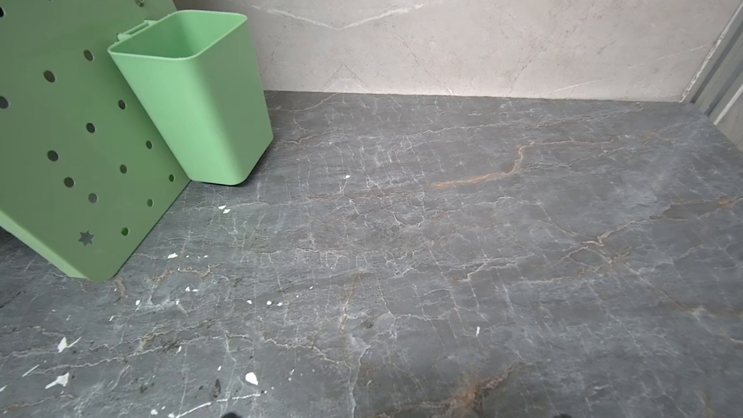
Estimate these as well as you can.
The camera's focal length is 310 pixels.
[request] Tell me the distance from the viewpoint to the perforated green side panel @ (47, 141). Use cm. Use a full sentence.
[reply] The perforated green side panel @ (47, 141) has a depth from the camera of 17.9cm.
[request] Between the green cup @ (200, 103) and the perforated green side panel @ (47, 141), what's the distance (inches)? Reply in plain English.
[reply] Straight-line distance, the green cup @ (200, 103) to the perforated green side panel @ (47, 141): 3.3in.
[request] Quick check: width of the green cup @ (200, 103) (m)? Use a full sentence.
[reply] The green cup @ (200, 103) is approximately 0.089m in width.
